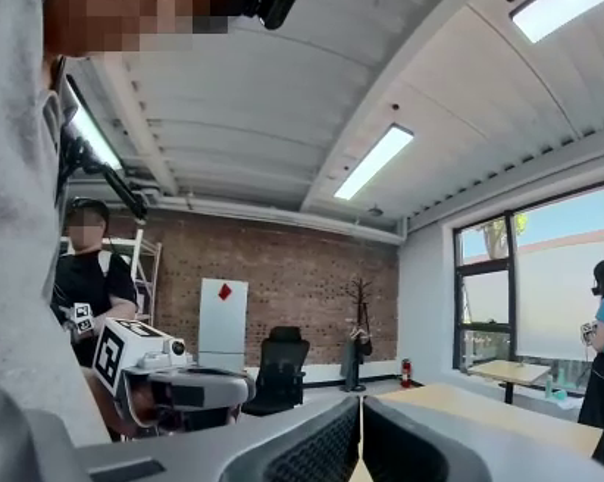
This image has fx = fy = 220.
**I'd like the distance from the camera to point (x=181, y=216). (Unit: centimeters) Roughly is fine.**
334cm

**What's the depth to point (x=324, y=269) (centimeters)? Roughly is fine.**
352cm

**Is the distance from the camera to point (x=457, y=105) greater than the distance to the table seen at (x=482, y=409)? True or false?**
True

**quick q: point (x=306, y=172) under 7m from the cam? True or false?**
True

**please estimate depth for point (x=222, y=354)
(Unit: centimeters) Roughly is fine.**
239cm

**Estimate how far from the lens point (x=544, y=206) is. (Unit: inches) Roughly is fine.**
65in

